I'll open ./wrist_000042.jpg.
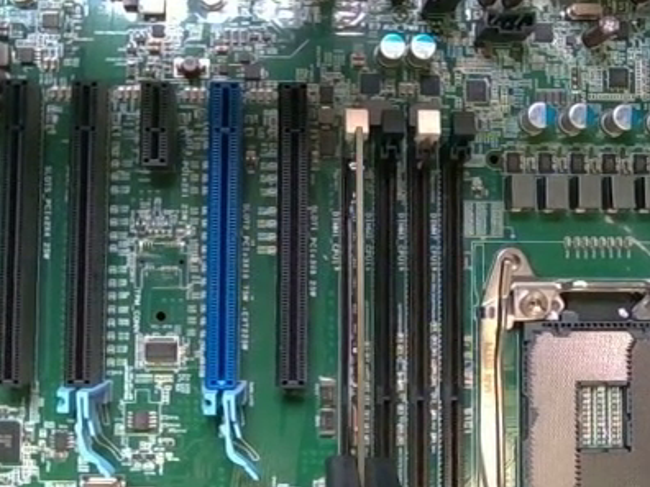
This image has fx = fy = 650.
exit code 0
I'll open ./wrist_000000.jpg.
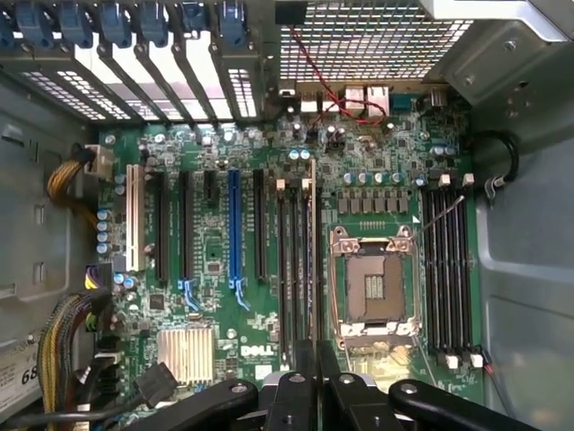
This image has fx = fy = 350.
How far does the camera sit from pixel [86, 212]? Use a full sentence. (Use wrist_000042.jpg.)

Along the camera's viewing axis, pixel [86, 212] is 192 mm out.

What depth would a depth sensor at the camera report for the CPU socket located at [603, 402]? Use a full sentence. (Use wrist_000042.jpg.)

The depth of the CPU socket located at [603, 402] is 201 mm.

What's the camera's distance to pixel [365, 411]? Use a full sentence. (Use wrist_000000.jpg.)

Measured from the camera, pixel [365, 411] is 81 mm away.

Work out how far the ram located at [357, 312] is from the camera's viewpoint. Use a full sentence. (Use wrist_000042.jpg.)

The ram located at [357, 312] has a depth from the camera of 192 mm.

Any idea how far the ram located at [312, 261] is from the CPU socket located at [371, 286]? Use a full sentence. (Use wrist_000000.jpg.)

The actual distance between the ram located at [312, 261] and the CPU socket located at [371, 286] is close to 56 mm.

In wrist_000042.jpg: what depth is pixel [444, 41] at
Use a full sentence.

Seen from the camera, pixel [444, 41] lies at a depth of 205 mm.

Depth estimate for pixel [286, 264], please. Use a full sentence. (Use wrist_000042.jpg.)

Pixel [286, 264] has a depth from the camera of 197 mm.

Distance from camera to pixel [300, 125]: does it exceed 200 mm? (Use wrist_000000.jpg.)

yes

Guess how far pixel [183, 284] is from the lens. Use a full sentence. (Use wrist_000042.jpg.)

Along the camera's viewing axis, pixel [183, 284] is 197 mm out.

